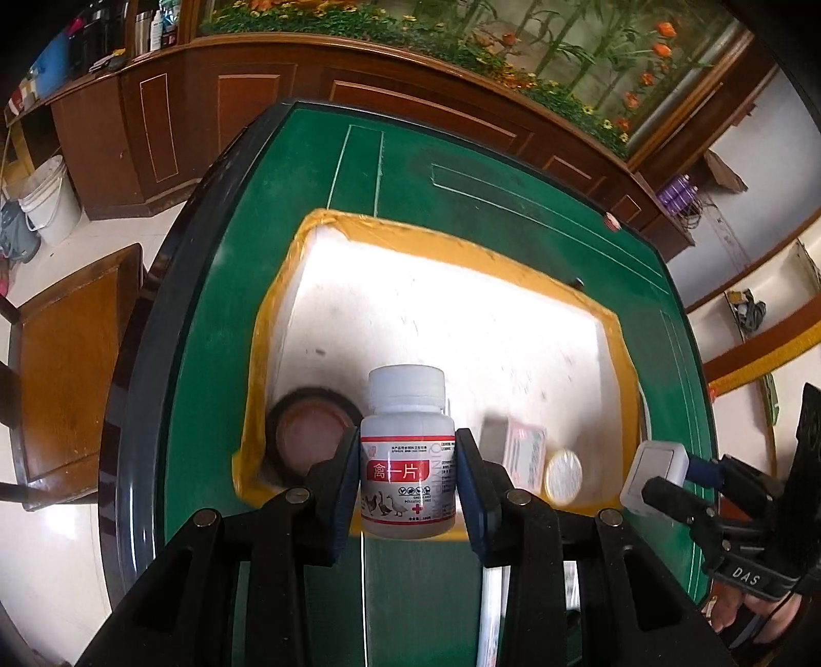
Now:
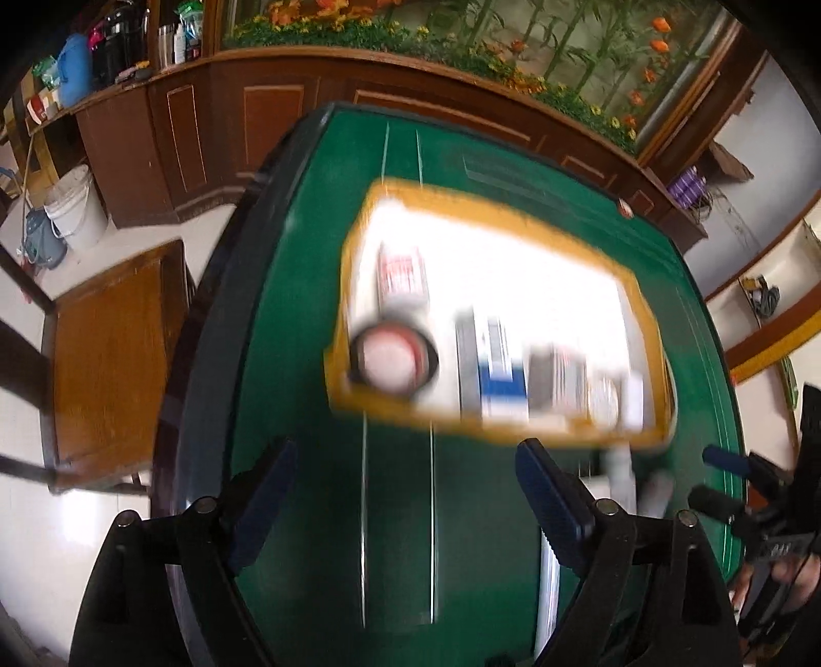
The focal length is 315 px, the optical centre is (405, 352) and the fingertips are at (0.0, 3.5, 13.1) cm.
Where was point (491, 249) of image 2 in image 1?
[448, 285]
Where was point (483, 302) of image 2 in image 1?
[430, 353]
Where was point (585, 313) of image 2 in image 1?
[554, 360]
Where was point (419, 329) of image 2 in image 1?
[345, 399]
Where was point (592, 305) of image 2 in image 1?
[563, 350]
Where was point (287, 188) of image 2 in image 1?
[221, 211]
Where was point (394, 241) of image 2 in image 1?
[329, 281]
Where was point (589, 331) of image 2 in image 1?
[556, 384]
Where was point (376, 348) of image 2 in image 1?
[295, 421]
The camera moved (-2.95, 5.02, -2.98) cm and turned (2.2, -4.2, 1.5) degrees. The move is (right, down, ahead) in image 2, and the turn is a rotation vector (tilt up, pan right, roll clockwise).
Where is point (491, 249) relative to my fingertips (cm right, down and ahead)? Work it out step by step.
Same point in image 1: (448, 285)
Lens distortion: too large to triangulate
Estimated depth ≈ 27.8 cm
Right of the camera ≈ 8.1 cm
Down from the camera ≈ -9.8 cm
Offset = (right, down, depth) - fingertips = (8.1, -9.8, 27.8) - (0.0, 3.5, 13.1) = (8.1, -13.3, 14.7) cm
Is that point where the fingertips would close? no
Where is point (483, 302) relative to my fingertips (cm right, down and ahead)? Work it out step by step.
Same point in image 1: (430, 353)
Lens distortion: small
With the camera's turn undone = (430, 353) rotated by (-2.2, 4.2, -1.5) degrees = (454, 364)
Shift in y = 364 - 302 = 62 px
Pixels from centre = 364 - 352 = 12 px
Depth = (focal length · move down - pixels from centre · move ahead) / shift = (315 · 5.02 - 12 · (-2.98)) / 62 = (1581.3 - (-35.76)) / 62 = 1617.06 / 62 = 26.1 cm
Right of the camera ≈ 6.6 cm
Down from the camera ≈ -4.3 cm
Offset = (right, down, depth) - fingertips = (6.6, -4.3, 26.1) - (0.0, 3.5, 13.1) = (6.6, -7.8, 13.0) cm
Is that point where the fingertips would close? no
